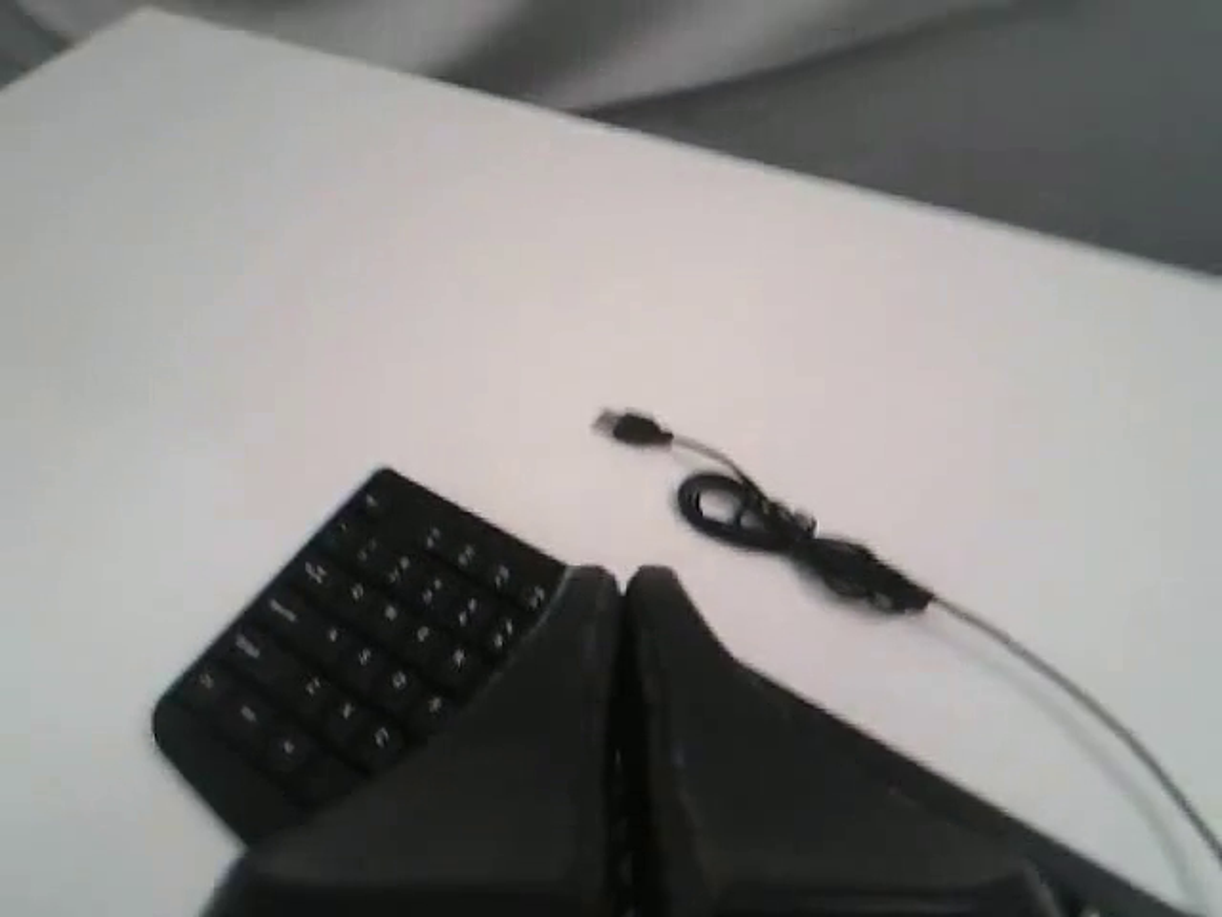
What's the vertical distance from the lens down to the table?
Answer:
346 mm
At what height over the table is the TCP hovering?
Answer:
235 mm
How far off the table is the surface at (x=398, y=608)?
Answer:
20 mm
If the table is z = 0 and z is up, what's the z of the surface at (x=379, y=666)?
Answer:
19 mm
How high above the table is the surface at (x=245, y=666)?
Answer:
18 mm
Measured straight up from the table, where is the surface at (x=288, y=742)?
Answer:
17 mm
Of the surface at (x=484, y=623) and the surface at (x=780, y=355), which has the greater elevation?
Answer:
the surface at (x=484, y=623)
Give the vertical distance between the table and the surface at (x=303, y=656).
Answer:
18 mm
